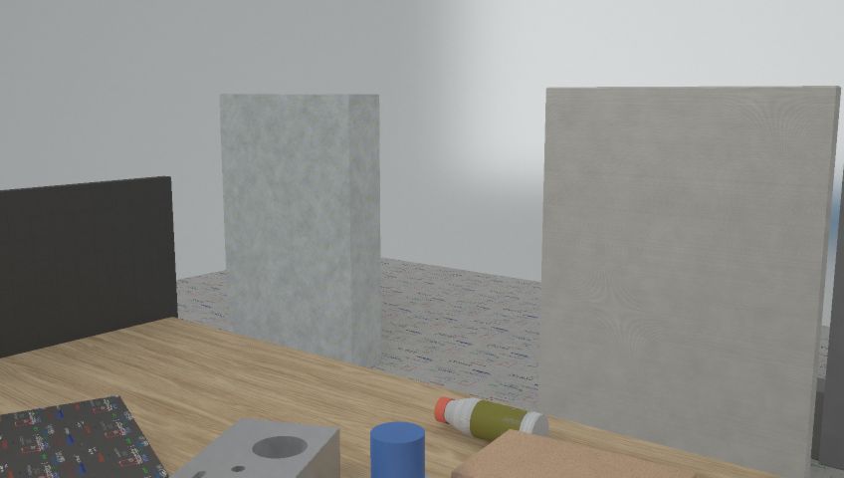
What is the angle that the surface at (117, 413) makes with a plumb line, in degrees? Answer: 90°
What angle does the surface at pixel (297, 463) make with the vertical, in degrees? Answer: 90°
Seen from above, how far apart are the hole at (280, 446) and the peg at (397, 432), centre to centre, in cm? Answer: 11.5 centimetres
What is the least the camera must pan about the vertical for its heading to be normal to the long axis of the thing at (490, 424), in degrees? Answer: 35°
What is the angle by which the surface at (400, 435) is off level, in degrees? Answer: 0°
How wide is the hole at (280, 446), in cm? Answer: 5.1 centimetres
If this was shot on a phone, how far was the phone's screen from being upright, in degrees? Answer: 10°
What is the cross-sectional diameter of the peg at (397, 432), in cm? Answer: 4.9 centimetres
